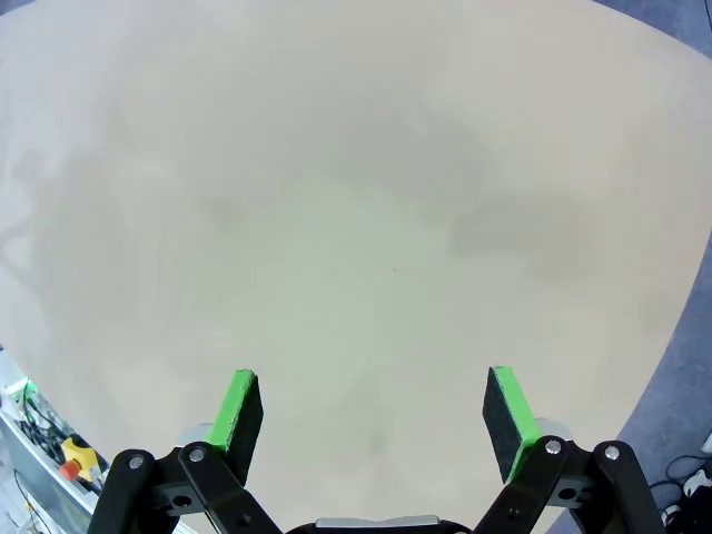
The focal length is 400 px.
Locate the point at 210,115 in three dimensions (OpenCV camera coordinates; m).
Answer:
(-0.116, -0.125, 0.287)

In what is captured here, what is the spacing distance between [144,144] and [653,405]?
55.55 inches

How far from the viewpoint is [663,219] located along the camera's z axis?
0.197m

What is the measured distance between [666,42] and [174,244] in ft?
1.334

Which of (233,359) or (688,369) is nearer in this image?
(233,359)

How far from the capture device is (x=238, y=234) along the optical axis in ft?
0.966

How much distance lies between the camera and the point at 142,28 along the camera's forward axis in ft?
0.987

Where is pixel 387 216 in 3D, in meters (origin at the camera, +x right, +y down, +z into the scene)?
(0.019, -0.037, 0.256)

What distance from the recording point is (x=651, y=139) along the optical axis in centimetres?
19.2

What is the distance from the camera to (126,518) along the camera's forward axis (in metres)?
0.066

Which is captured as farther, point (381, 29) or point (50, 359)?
point (50, 359)

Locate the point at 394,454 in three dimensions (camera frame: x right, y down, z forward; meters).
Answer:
(0.028, 0.137, 0.283)

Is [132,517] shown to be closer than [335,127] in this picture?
Yes

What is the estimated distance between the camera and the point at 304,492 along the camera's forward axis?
0.319 meters

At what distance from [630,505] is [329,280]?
232 mm

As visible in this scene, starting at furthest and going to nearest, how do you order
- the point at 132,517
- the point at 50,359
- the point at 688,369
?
the point at 688,369 → the point at 50,359 → the point at 132,517

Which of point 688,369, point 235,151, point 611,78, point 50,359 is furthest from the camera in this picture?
point 688,369

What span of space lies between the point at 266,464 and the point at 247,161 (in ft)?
0.844

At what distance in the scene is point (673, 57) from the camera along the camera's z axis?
0.572ft

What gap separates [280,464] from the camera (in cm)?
32.1

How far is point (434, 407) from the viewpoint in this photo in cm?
26.7

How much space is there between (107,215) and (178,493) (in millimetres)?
351

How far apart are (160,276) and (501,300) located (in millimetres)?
280
